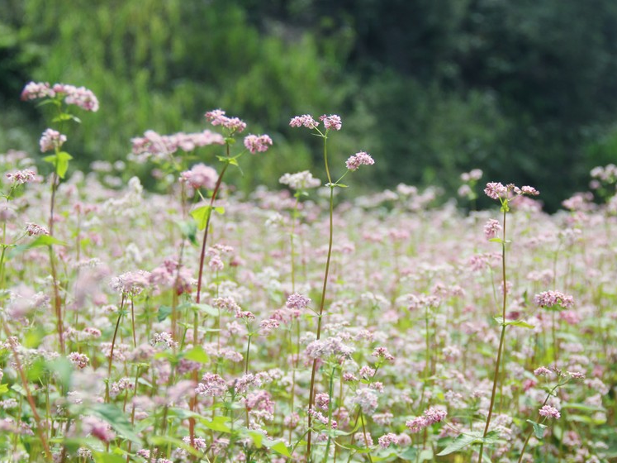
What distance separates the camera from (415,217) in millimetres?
10081

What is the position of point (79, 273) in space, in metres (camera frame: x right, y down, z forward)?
(-1.11, 0.20, 3.34)

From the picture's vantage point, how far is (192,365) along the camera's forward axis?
2005 mm

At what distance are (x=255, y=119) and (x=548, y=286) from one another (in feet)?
34.2

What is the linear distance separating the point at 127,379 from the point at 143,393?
40.2 inches

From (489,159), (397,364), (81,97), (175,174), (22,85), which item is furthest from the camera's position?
(489,159)

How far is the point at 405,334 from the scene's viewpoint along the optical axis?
15.3 feet

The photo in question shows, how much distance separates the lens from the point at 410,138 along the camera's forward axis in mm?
16930

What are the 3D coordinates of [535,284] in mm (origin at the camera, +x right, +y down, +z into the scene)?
(1524, 352, 4620)

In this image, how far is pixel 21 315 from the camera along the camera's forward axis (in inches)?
78.1

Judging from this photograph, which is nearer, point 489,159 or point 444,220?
point 444,220

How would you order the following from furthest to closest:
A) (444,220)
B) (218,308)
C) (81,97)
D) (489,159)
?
1. (489,159)
2. (444,220)
3. (218,308)
4. (81,97)

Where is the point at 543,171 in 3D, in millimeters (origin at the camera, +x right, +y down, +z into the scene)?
(5966, -1517, 17451)

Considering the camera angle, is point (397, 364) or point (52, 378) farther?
point (397, 364)

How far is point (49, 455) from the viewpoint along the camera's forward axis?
215cm

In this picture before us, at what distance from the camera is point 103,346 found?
121 inches

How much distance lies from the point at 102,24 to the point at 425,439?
13.4 meters

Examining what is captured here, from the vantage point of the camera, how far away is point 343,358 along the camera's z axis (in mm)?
2511

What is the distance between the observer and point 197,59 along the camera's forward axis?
1512 centimetres

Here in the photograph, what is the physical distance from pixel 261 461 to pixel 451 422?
3.55ft

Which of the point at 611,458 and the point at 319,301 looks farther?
the point at 319,301

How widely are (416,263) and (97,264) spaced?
3.02m

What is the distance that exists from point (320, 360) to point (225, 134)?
0.98 m
